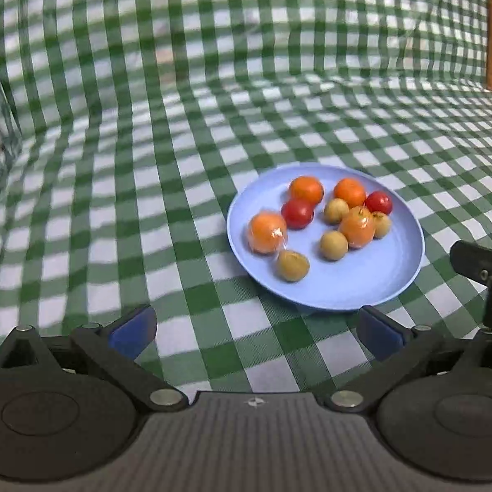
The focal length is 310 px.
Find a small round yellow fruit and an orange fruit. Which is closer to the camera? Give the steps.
Small round yellow fruit: at (334, 245), depth ≈ 27.7 cm
Orange fruit: at (306, 187), depth ≈ 32.5 cm
Compare the depths: 27.7 < 32.5
Closer: small round yellow fruit
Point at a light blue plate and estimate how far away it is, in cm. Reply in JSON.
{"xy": [373, 273], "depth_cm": 27.8}
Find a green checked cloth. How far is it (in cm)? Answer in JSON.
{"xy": [146, 87], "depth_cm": 52.9}
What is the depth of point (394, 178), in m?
0.391
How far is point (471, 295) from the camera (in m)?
0.255
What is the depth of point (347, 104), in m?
0.539
